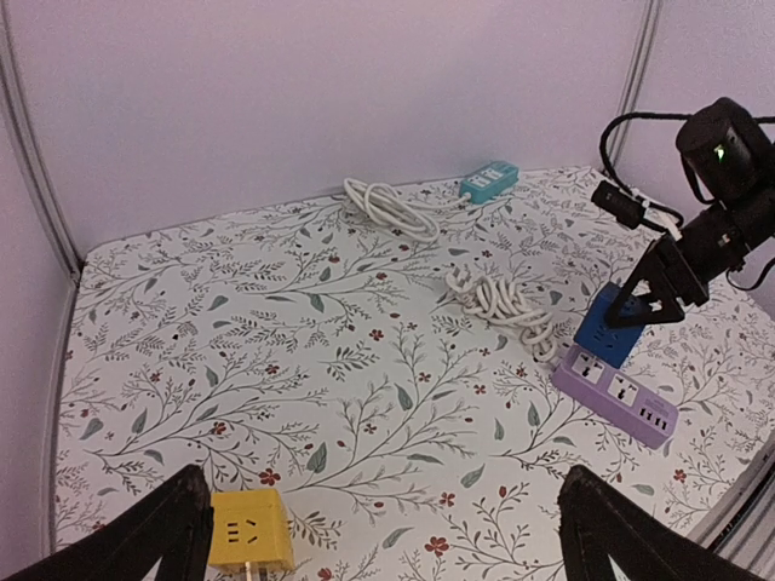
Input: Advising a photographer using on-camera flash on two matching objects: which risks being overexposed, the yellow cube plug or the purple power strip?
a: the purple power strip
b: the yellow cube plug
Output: b
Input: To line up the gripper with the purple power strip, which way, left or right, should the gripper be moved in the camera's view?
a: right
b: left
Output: a
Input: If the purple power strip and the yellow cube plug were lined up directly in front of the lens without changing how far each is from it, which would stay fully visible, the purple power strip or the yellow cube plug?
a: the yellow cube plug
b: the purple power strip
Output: a
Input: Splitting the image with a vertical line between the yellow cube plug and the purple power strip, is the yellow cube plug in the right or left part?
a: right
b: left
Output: b
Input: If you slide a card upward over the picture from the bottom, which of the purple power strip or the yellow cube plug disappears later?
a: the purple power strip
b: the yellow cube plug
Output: a
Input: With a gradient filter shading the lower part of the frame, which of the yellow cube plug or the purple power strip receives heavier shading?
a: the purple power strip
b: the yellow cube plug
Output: b
